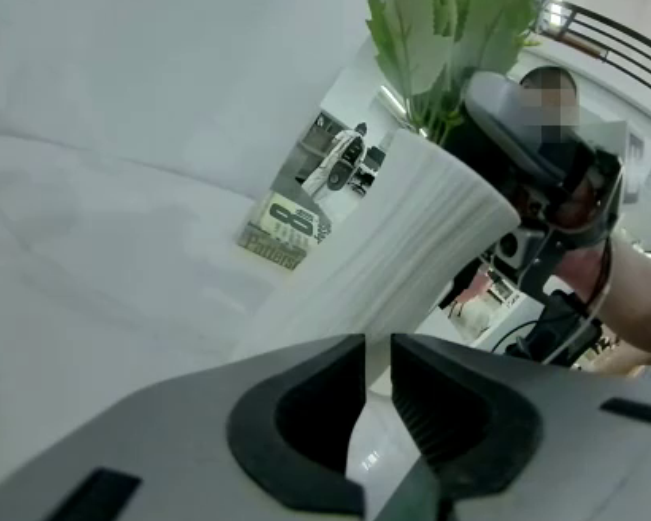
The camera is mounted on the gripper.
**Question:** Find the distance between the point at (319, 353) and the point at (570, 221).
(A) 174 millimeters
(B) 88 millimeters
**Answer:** A

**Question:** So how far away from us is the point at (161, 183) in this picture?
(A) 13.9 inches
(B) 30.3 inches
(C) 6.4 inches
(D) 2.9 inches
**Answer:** A

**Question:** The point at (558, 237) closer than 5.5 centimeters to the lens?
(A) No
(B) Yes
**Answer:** A

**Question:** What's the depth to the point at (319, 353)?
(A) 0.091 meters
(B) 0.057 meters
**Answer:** A

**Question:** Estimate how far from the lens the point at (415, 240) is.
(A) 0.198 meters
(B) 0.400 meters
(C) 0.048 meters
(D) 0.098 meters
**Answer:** D

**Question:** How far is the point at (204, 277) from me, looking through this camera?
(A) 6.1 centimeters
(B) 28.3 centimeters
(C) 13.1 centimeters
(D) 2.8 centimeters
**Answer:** B

